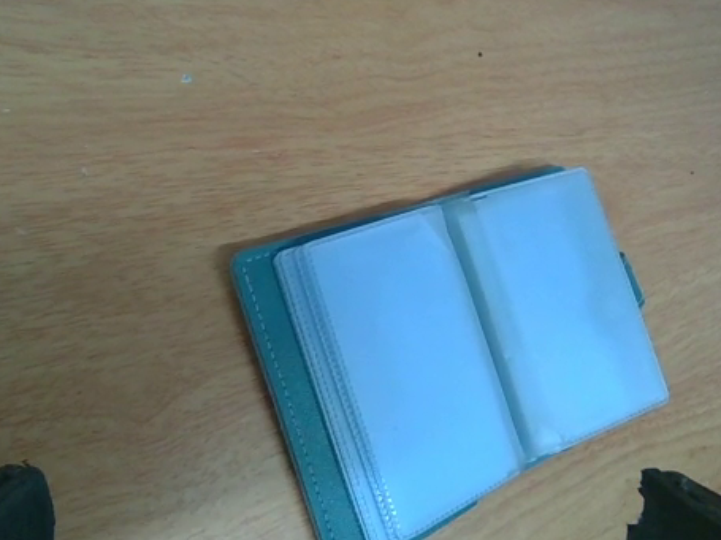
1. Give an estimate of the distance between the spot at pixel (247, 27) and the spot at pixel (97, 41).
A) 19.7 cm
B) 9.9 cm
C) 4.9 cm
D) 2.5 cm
C)
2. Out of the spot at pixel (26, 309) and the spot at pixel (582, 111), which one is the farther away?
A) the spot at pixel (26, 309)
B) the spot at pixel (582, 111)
B)
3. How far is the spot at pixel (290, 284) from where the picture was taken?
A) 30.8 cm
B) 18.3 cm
B)
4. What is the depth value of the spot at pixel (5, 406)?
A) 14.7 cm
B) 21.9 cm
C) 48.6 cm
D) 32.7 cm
A)
